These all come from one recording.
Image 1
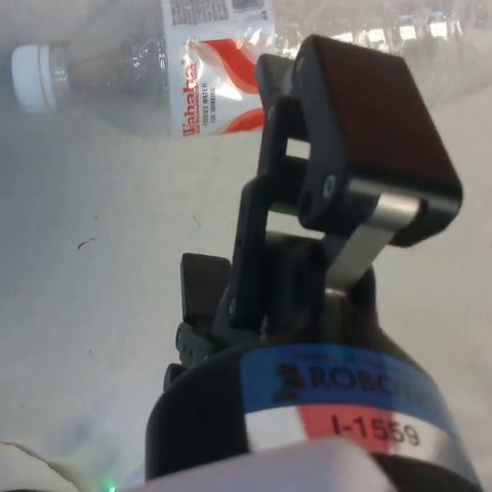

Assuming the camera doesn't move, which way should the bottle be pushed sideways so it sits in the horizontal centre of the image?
Right

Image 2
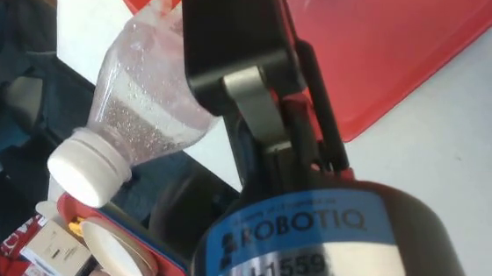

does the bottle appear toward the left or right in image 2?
Left

